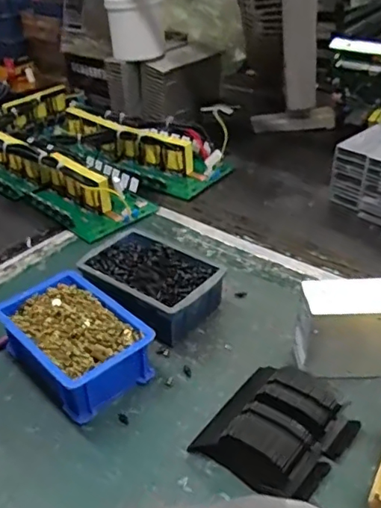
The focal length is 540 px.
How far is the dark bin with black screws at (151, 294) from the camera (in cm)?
59.6
